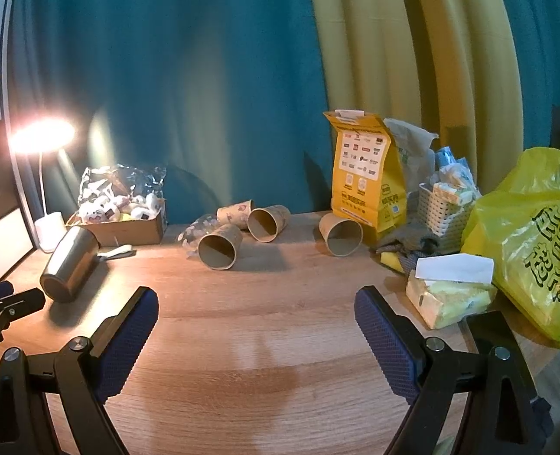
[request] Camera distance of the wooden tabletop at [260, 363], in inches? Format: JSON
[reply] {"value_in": 11.4}
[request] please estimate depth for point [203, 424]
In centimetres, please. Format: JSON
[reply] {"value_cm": 21.1}
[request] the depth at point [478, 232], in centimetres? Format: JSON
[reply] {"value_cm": 30.5}
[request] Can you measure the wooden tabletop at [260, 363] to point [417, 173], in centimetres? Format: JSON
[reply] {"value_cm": 44.5}
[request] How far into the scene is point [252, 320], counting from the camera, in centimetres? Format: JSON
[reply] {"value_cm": 35.7}
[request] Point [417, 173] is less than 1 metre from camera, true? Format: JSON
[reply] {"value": true}
